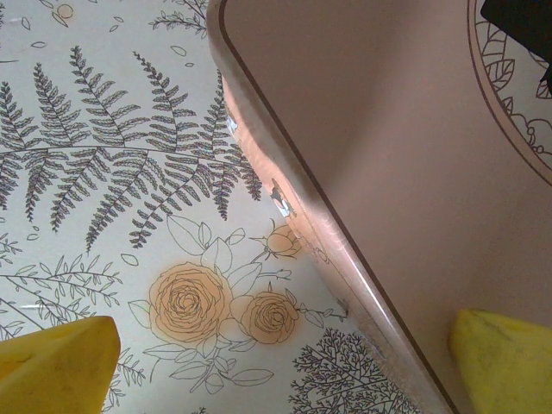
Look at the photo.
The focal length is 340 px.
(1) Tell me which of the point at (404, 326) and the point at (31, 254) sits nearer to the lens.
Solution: The point at (404, 326).
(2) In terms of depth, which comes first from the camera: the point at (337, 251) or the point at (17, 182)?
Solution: The point at (337, 251).
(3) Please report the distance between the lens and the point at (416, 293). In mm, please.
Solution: 92 mm.
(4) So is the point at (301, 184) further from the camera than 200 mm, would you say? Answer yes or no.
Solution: No.
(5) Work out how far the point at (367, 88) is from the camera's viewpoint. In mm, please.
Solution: 96 mm.
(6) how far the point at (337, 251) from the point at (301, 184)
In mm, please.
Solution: 22 mm.
